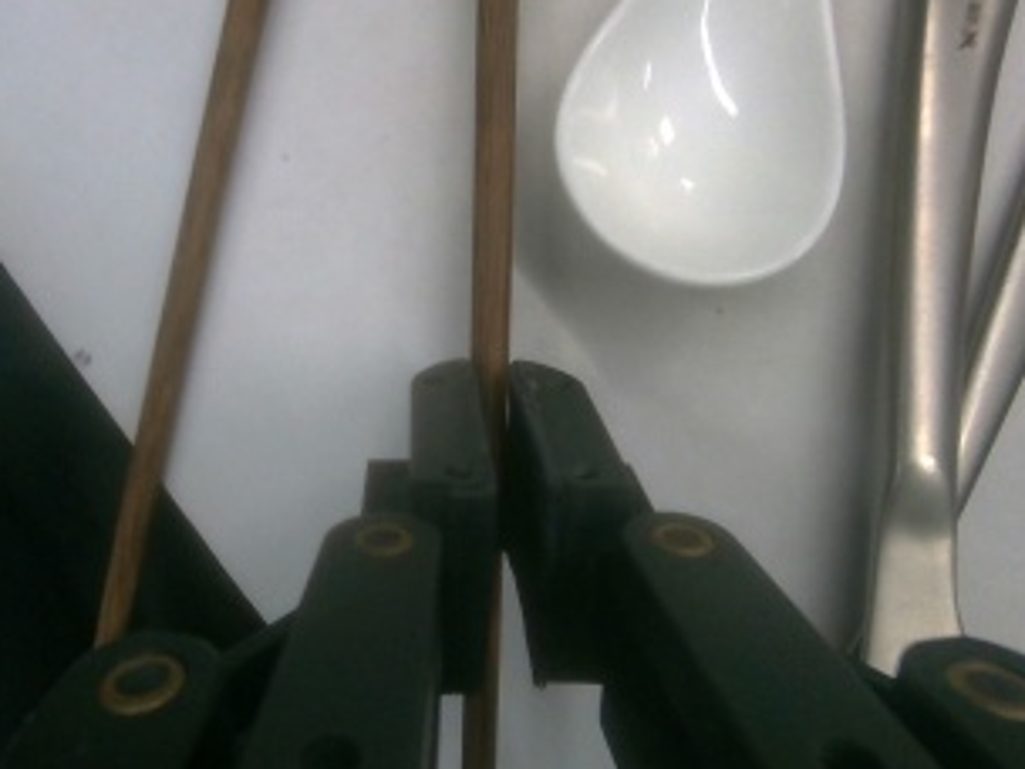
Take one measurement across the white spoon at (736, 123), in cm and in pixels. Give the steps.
Physical size ≈ 4.3 cm
Endpoints: (558, 123), (841, 123)
Size in the image = 841 − 558 = 283 px
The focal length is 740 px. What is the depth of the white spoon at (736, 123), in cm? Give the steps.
Distance from the camera = focal length × physical size / size in the image = 740 × 4.3 / 283 = 11.2 cm
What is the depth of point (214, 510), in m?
0.125
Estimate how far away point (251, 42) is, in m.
0.127
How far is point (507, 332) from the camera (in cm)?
12.1
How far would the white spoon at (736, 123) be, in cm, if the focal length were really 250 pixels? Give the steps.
Distance from the camera = focal length × physical size / size in the image = 250 × 4.3 / 283 = 3.8 cm
